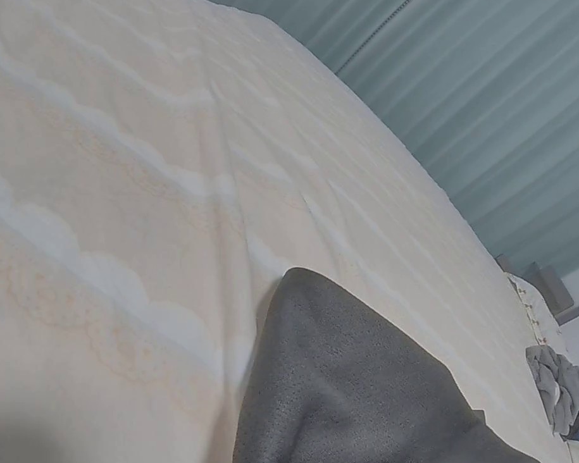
[INFO] more distant: point (102, 267) or point (9, 256): point (102, 267)
[INFO] more distant: point (477, 274) or point (499, 107): point (499, 107)
[INFO] more distant: point (337, 85) or point (124, 167): point (337, 85)
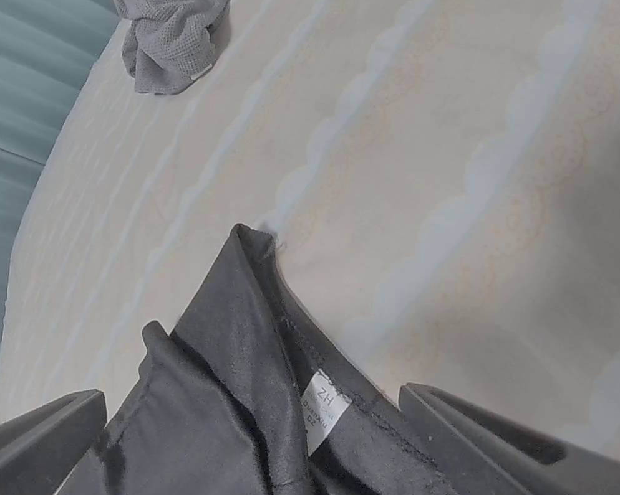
[INFO] more distant: point (6, 53) or point (310, 90): point (6, 53)
[INFO] more distant: point (370, 29) or point (420, 357): point (370, 29)
[INFO] more distant: point (110, 314) or point (267, 91): point (110, 314)
